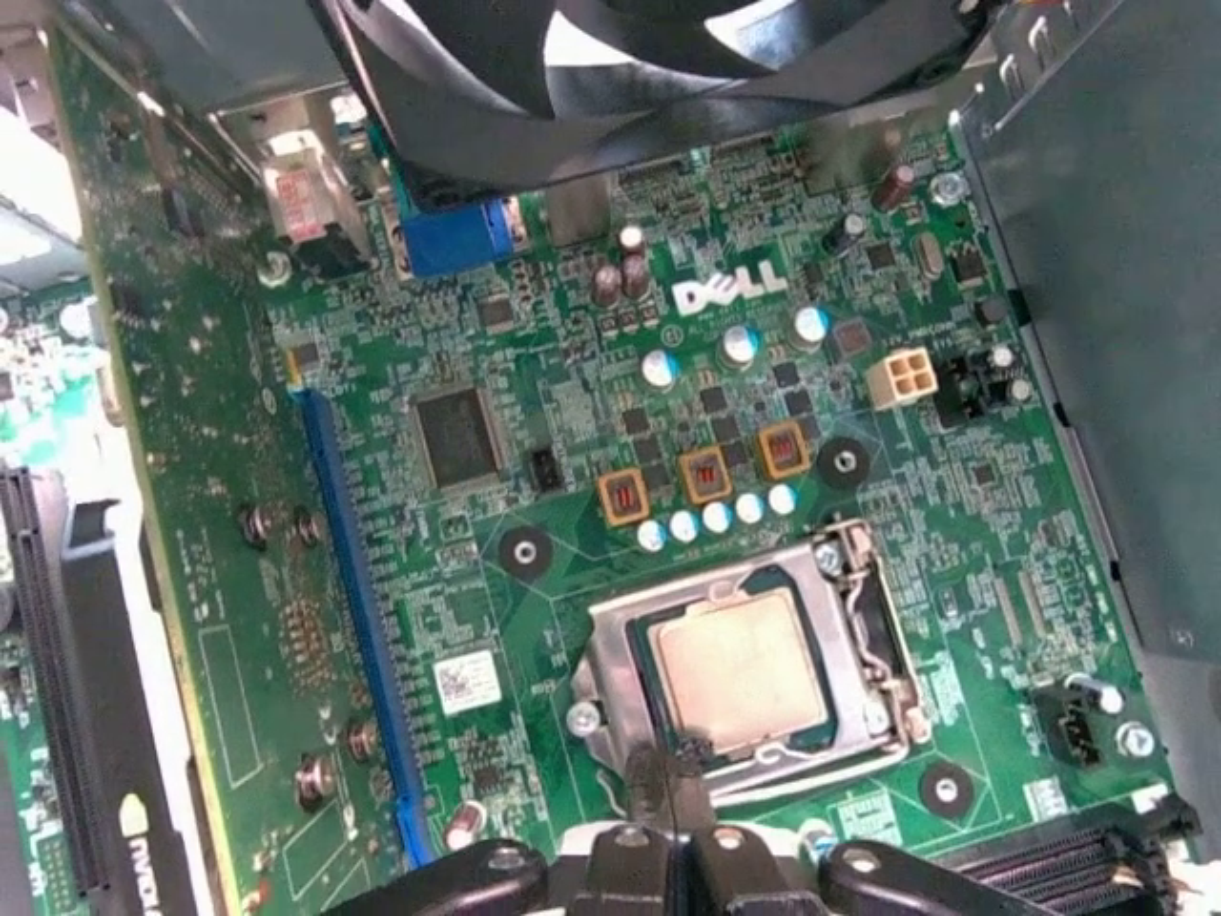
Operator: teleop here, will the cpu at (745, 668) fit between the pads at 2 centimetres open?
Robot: no
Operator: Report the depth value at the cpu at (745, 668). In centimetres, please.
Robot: 16.1 centimetres
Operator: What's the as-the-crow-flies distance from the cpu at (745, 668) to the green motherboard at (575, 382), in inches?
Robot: 2.9 inches
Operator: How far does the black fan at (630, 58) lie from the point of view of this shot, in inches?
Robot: 4.8 inches
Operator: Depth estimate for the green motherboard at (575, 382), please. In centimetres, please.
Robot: 17.3 centimetres
